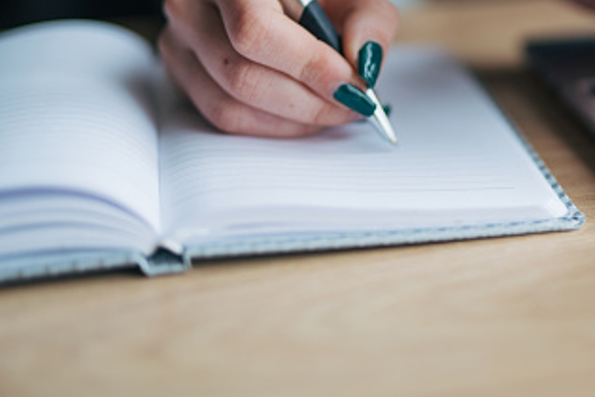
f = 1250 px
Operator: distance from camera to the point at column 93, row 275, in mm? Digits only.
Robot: 430
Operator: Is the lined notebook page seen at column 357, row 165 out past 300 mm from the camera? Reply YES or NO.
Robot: YES
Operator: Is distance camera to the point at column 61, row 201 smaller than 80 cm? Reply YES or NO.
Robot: YES
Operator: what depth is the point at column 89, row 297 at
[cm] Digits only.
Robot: 41.8
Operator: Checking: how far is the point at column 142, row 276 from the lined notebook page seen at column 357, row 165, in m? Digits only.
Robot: 0.093
